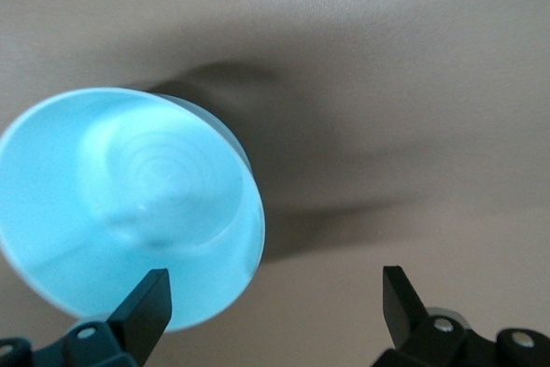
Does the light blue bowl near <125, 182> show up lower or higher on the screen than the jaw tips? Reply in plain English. In the shot, the light blue bowl near <125, 182> appears higher than the jaw tips.
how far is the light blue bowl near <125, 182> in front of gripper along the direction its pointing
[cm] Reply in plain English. 3.9cm along the approach axis.
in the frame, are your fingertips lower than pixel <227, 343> No.
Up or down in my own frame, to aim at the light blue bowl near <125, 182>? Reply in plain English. Move up in the image.
